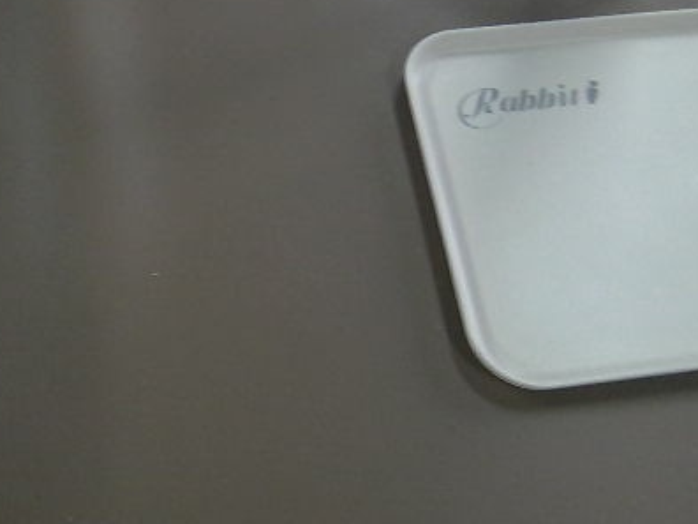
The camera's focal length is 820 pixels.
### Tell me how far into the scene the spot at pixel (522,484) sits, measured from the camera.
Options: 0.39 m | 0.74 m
0.39 m

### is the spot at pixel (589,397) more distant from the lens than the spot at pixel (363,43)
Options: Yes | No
No

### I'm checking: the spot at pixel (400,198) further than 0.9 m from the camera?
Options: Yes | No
No

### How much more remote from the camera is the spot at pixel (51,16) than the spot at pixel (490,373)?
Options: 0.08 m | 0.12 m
0.08 m

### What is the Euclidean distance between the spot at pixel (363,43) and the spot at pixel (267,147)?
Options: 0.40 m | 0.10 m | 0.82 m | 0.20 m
0.10 m

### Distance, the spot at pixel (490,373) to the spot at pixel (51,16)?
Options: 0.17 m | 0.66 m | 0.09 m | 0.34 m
0.34 m

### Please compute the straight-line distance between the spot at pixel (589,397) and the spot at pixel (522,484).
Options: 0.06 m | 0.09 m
0.06 m

